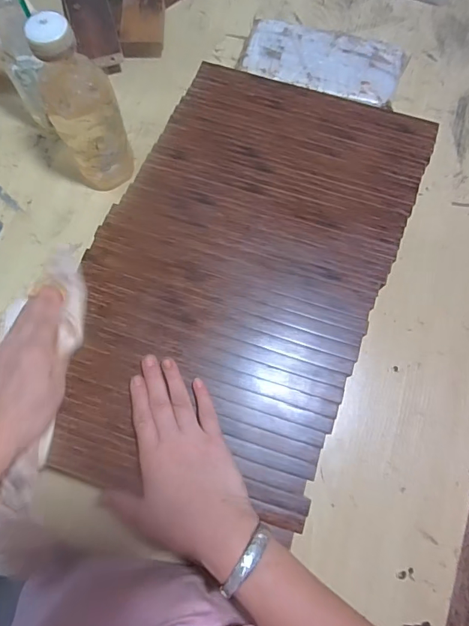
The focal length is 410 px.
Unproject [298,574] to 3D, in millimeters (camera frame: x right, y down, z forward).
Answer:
(49, 200, 332)

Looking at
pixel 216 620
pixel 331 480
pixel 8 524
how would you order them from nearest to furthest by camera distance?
pixel 216 620
pixel 8 524
pixel 331 480

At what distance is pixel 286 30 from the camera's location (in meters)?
0.542

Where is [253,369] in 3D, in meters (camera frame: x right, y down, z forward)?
(0.019, 0.056, 0.426)

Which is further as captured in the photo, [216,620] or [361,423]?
[361,423]

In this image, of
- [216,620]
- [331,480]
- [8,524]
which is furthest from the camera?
[331,480]

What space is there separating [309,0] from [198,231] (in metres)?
0.471

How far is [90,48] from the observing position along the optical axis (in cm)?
54.5

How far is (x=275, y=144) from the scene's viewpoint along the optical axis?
1.600ft

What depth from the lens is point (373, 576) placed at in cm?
43.3

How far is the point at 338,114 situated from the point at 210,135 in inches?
6.39

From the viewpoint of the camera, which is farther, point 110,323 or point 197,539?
point 110,323

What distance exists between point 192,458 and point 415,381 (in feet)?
0.919

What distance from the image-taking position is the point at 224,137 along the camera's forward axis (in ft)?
1.603

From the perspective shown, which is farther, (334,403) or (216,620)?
(334,403)

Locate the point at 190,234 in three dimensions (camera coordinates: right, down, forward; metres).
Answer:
(-0.050, -0.088, 0.455)

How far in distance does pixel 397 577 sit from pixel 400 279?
0.322 metres

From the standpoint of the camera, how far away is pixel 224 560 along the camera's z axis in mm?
334

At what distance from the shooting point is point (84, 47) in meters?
0.544

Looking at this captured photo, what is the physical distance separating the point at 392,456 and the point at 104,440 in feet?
1.016

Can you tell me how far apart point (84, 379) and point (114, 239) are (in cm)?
15.6

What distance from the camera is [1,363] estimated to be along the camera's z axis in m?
0.368

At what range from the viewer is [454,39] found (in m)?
0.630
